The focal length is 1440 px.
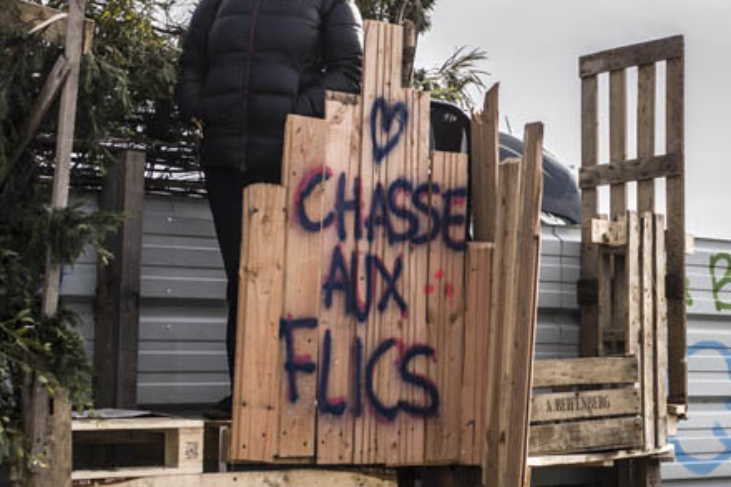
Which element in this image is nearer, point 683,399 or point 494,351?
point 494,351

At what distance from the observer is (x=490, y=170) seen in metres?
5.54

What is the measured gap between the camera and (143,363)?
572 cm

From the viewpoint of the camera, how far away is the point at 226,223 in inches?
219

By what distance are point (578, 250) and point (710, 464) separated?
52.4 inches

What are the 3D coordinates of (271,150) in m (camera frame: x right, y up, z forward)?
(-0.34, 0.34, 5.42)

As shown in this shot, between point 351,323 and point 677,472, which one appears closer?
point 351,323

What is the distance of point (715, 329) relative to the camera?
7.23 meters

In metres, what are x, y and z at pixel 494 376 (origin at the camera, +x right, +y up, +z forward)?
(0.48, -0.50, 5.39)

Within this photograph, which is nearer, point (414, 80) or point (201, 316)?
point (201, 316)

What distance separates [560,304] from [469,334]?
1.31 meters

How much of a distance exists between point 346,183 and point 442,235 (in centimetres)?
44

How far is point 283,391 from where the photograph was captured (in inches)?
204

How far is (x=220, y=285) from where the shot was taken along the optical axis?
5868 millimetres

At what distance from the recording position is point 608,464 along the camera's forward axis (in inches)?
253

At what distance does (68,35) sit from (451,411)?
6.37ft

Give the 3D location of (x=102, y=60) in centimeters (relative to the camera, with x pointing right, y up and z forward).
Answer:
(-91, 63, 515)

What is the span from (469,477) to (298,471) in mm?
795

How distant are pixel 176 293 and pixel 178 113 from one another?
714 millimetres

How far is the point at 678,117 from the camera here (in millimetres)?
6423

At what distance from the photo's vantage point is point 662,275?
628cm
